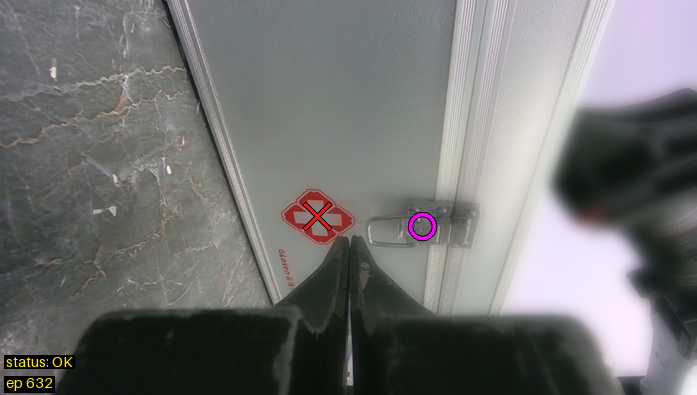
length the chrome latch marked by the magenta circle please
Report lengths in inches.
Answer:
2.3
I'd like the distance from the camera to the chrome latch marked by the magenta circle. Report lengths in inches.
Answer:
7.1
